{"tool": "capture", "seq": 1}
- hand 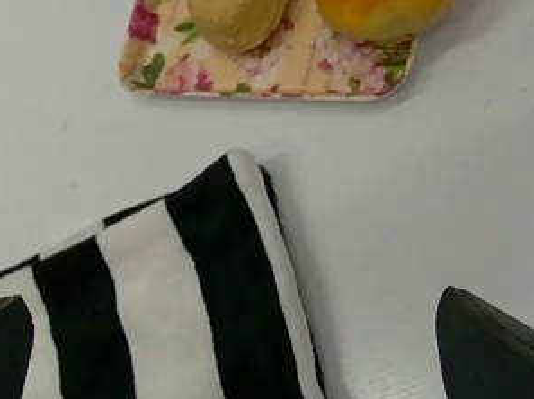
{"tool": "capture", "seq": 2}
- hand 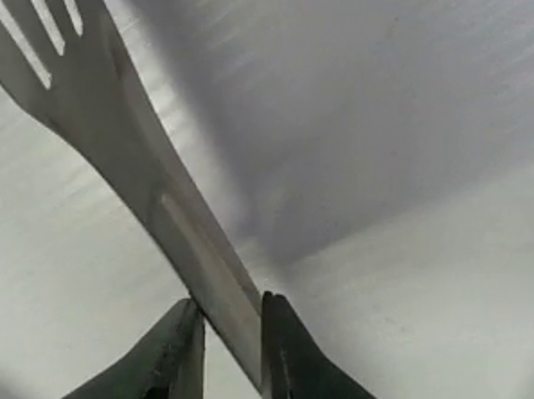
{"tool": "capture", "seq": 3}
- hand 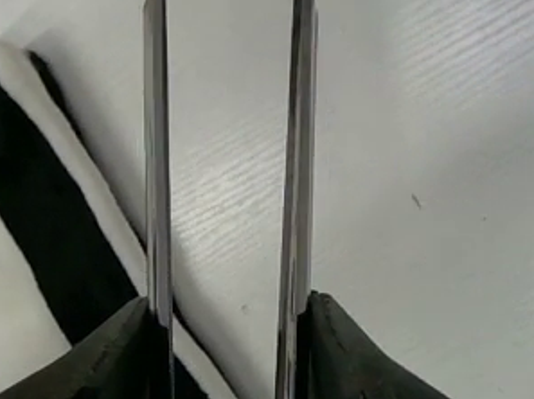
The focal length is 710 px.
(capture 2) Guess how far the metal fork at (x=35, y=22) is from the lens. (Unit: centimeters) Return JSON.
{"result_cm": 12.6}
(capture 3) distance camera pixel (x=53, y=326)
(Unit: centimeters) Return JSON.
{"result_cm": 33.7}
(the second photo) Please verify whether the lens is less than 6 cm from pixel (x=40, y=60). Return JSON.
{"result": false}
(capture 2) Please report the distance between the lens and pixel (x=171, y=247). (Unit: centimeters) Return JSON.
{"result_cm": 15.3}
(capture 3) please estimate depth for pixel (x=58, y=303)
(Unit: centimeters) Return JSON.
{"result_cm": 33.5}
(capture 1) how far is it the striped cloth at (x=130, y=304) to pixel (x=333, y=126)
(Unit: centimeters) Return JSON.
{"result_cm": 16.6}
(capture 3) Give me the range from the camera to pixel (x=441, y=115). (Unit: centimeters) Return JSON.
{"result_cm": 28.9}
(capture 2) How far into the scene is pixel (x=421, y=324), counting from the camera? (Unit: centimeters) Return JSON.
{"result_cm": 16.9}
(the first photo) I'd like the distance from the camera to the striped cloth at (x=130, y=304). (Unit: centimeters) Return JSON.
{"result_cm": 44.2}
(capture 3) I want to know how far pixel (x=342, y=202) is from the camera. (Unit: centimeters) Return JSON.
{"result_cm": 30.4}
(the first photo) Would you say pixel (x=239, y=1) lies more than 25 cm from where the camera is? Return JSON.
{"result": true}
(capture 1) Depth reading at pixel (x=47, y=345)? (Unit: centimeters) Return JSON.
{"result_cm": 46.6}
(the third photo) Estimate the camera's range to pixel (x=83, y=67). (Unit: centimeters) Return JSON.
{"result_cm": 32.9}
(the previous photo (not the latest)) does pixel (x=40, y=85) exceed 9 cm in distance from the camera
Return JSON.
{"result": true}
